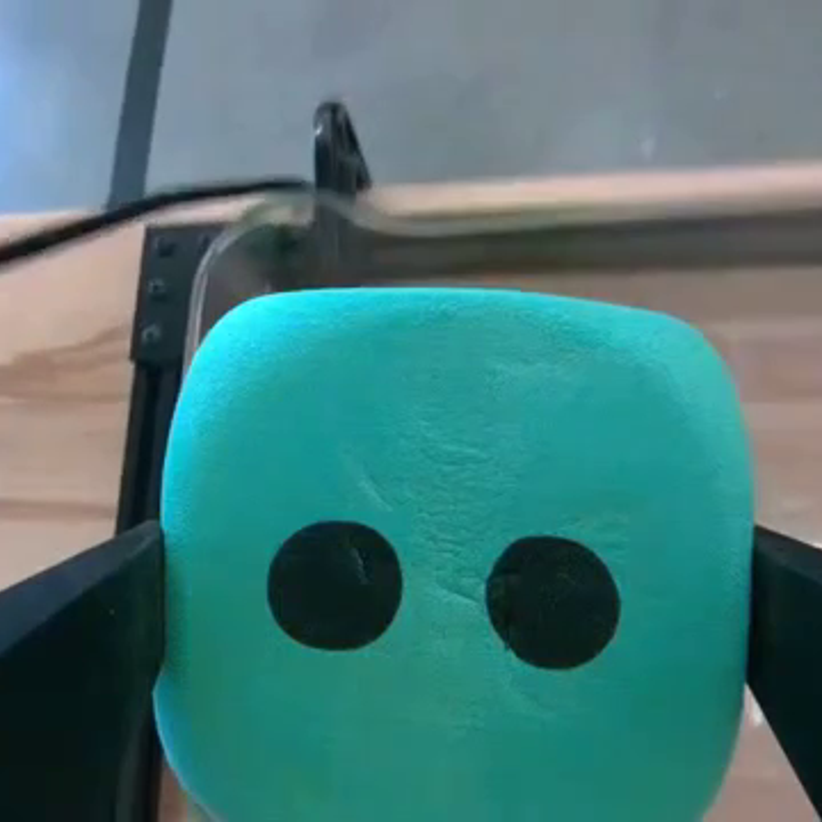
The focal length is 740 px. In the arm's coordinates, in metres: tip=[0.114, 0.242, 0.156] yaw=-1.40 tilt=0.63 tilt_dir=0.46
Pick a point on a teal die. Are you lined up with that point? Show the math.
Teal die: pixel (441, 526)
Spot straight below the gripper: (449, 546)
Offset right in the picture ≈ 0.001 m
Offset up in the picture ≈ 0.001 m
Picture right, in the arm's axes = (cos(yaw), sin(yaw)) = (cos(-1.40), sin(-1.40)) = (0.170, -0.985)
Picture up, in the arm's axes = (-sin(yaw), cos(yaw)) = (0.985, 0.170)
Move = offset right × picture right + offset up × picture up = 0.001 × (0.170, -0.985) + 0.001 × (0.985, 0.170) = (0.001, -0.001) m
Goal = tip + move = (0.114, 0.242) + (0.001, -0.001) = (0.115, 0.241) m
Length of the move = √(0.001² + (-0.001)²) = 0.001 m
Lined up (within 0.02 m)? 0.001 < 0.02, so yes
